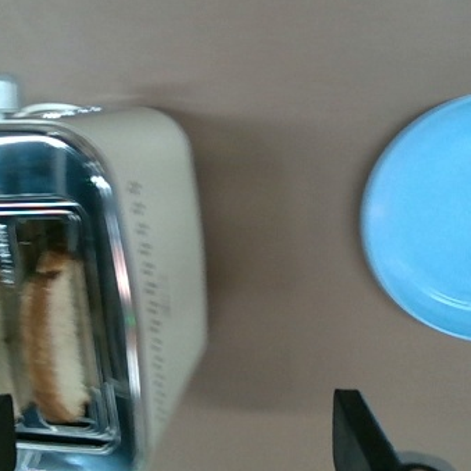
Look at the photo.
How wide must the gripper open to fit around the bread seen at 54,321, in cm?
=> Approximately 3.4 centimetres.
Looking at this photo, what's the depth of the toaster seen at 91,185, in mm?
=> Approximately 302 millimetres.
